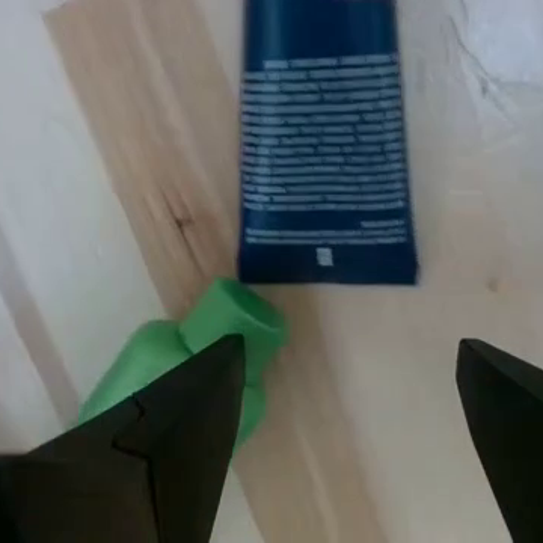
If the image is cropped to the columns between its right edge and the bright green little bottle at <142, 362>'s center, is the navy tube's center inside the crop?
Options: no | yes
yes
If a cloth is pulled across the picture starting from the left edge, which gets covered first: the bright green little bottle at <142, 362> or the navy tube?
Options: the navy tube | the bright green little bottle
the bright green little bottle
